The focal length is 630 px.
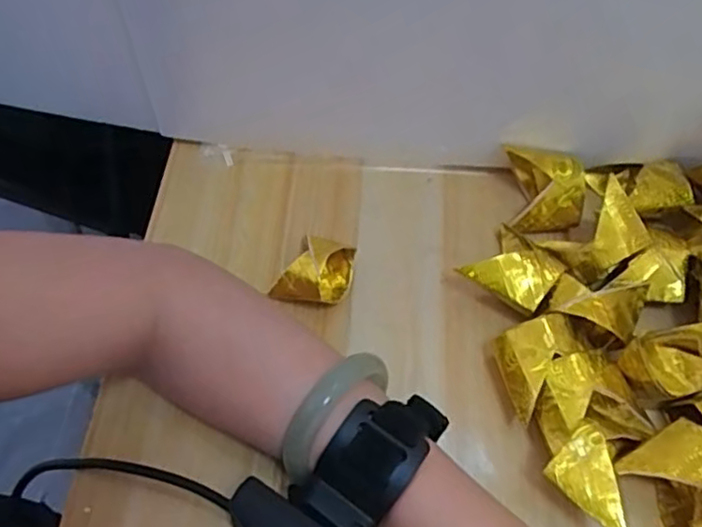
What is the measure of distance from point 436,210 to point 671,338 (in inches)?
5.89

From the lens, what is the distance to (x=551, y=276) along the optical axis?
0.346m

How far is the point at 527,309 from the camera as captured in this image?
1.126 ft

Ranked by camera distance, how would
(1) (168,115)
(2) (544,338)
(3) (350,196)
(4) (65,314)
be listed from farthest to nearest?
(1) (168,115) → (3) (350,196) → (2) (544,338) → (4) (65,314)

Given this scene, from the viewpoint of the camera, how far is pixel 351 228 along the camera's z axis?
40.2 cm

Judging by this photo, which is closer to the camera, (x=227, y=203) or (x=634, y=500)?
(x=634, y=500)

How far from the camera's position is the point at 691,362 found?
13.12 inches

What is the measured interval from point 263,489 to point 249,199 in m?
0.192

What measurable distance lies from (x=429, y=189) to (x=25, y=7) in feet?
0.858

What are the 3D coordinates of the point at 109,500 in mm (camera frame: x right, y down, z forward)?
(-116, 114, 296)

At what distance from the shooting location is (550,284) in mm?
344

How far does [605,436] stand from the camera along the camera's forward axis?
300mm

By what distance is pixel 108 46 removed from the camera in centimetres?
38.4

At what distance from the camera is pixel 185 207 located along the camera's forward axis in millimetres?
397

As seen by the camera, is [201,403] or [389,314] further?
[389,314]

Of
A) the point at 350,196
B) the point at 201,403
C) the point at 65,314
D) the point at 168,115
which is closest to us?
the point at 65,314

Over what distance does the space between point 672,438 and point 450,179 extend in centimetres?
19.9

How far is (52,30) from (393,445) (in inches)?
12.19

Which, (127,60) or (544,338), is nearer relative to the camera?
(544,338)

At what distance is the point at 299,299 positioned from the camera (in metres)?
0.351

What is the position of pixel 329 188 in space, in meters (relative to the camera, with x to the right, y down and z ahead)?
(-0.014, -0.049, 0.415)

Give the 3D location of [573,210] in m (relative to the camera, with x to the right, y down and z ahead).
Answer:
(0.132, -0.032, 0.387)

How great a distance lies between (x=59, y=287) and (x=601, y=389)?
25.1 centimetres
